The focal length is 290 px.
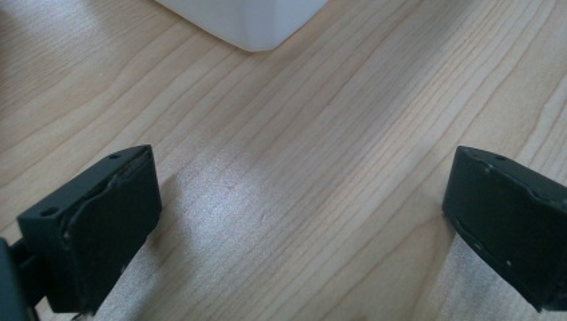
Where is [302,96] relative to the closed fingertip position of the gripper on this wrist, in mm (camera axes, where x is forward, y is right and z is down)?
(4, -2, -27)

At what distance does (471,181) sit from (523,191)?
0.047 ft

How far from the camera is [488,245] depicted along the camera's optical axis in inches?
2.85

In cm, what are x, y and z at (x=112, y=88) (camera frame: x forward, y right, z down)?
(11.5, -6.8, -2.9)

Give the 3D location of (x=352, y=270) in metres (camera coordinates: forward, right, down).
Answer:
(0.091, 0.022, 0.035)

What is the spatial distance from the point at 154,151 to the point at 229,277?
2.05 inches

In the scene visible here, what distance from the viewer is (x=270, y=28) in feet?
0.356

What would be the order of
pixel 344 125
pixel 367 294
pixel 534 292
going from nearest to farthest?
1. pixel 534 292
2. pixel 367 294
3. pixel 344 125

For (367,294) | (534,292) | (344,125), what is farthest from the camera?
(344,125)

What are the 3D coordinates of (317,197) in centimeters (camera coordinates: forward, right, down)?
(10.0, 1.2, 1.3)

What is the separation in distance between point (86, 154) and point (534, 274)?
0.135m

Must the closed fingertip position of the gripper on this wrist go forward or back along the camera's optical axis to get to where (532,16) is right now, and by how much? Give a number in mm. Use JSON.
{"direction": "forward", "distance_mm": 23}

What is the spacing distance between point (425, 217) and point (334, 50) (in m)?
0.077

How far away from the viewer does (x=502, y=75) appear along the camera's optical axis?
12.1cm

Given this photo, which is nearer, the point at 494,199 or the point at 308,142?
the point at 494,199

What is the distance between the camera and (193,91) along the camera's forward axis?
0.116 metres

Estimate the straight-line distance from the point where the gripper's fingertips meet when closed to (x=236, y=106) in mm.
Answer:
37

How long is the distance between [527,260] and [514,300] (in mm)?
38

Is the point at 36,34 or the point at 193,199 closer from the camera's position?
the point at 193,199

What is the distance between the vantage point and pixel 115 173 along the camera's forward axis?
0.224 feet

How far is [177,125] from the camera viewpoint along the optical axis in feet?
0.360

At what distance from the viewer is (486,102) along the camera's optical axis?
116mm

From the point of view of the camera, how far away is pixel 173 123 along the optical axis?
0.360 feet

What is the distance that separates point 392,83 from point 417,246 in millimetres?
65

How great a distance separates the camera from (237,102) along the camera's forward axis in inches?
4.49

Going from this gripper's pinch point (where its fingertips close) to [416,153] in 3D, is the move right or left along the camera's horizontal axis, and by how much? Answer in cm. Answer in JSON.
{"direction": "right", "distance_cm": 3.9}

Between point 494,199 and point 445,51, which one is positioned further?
point 445,51
